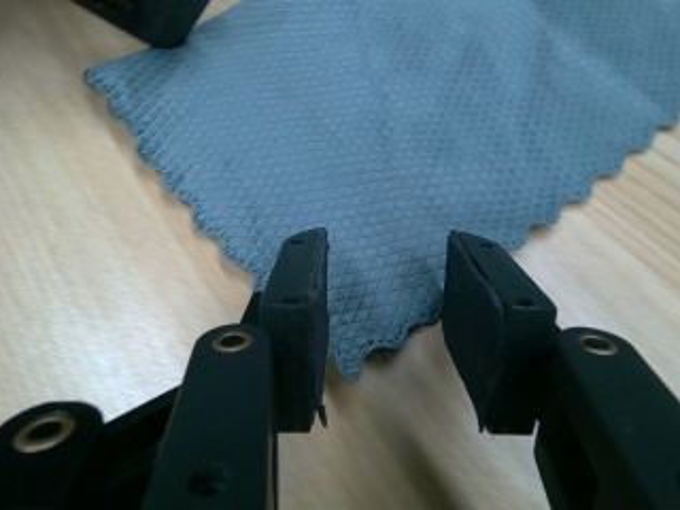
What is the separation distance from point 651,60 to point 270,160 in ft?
0.409

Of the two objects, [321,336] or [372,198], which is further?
[372,198]

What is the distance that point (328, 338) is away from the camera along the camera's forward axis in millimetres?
89

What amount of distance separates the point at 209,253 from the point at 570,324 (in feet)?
0.296

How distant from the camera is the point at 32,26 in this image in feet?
0.528

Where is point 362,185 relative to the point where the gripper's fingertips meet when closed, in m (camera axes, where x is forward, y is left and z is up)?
(0.002, 0.006, 0.026)

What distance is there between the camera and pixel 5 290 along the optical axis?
11.8 cm

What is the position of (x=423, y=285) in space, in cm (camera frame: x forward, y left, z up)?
(10.1, -1.8, -0.7)

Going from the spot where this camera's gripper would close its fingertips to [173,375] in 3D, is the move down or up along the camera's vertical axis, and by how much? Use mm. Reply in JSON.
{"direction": "down", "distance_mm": 19}

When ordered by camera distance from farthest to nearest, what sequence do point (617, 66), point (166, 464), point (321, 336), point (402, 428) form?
point (617, 66) → point (402, 428) → point (321, 336) → point (166, 464)

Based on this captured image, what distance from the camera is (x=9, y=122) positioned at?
0.468 feet

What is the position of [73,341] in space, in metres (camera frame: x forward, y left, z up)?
(0.112, 0.064, -0.021)

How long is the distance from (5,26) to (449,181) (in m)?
0.162

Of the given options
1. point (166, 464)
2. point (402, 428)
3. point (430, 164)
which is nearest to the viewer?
point (166, 464)

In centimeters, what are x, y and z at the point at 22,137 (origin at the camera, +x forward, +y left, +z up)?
(14.0, 9.6, 3.6)

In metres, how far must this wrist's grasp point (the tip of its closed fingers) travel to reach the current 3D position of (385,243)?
0.013

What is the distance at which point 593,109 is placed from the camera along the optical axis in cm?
13.6

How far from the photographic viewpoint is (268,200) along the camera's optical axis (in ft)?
0.370

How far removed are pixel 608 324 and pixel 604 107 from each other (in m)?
0.068

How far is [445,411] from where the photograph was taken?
10.2 cm

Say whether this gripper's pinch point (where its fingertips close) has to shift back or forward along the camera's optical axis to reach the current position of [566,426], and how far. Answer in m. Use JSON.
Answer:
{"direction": "back", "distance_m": 0.048}

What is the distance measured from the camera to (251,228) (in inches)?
4.28

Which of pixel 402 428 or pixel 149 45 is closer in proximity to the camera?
pixel 402 428

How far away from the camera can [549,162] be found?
128 millimetres

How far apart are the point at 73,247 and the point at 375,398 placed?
8.8cm

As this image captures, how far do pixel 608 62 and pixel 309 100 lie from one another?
9.6 cm

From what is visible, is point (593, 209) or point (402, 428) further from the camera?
point (593, 209)
